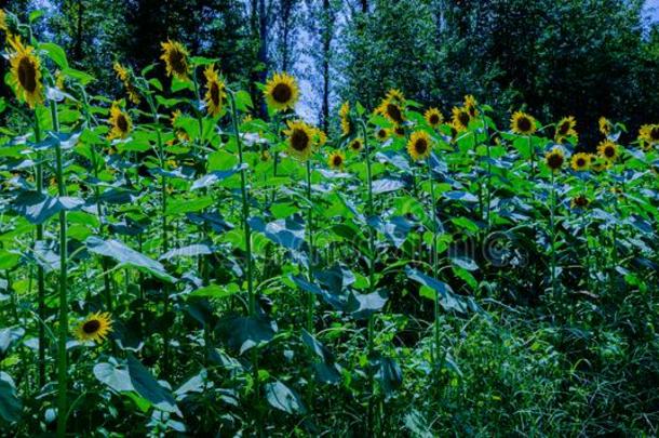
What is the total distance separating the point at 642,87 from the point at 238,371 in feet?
66.5

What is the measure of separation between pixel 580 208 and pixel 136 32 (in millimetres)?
15838

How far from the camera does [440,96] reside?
13469mm

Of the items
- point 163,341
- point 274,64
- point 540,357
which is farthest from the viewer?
point 274,64

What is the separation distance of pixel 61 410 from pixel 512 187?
2735mm

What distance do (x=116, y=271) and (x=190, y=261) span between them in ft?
1.60

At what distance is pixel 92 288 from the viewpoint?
2.66m

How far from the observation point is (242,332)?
1.82 m

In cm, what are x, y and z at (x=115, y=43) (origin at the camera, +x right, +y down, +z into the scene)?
(-633, -517, 1700)

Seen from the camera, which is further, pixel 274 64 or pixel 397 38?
pixel 274 64

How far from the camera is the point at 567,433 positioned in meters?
2.35

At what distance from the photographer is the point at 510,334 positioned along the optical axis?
2.91 metres

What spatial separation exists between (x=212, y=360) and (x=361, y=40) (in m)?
14.7

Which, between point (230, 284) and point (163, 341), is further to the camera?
point (163, 341)

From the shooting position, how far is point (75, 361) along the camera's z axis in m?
2.17

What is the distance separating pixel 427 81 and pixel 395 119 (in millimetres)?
11211

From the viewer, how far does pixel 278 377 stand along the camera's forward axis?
7.45 feet

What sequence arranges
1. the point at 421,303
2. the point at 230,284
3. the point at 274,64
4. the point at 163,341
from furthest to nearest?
the point at 274,64, the point at 421,303, the point at 163,341, the point at 230,284

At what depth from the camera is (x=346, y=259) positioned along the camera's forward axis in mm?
3814

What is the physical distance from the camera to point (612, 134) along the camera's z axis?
16.1ft

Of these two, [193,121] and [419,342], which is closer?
[193,121]

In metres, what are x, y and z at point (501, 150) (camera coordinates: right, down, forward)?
(1.12, -0.44, 3.76)

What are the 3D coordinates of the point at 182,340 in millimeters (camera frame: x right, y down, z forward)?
(-649, 532, 2533)
